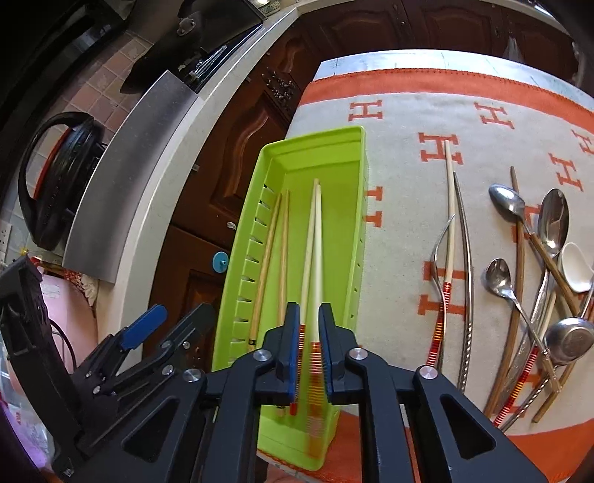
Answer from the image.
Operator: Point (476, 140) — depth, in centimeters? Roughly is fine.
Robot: Estimated at 17 centimeters.
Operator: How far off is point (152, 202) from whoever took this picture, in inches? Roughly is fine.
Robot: Approximately 9 inches.
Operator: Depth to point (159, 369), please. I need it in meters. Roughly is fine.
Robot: 0.09 meters or so.
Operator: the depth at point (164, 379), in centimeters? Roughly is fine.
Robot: Looks like 8 centimeters.
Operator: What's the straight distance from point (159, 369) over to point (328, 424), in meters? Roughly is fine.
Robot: That's roughly 0.11 meters.
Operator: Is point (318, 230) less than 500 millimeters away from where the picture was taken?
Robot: Yep
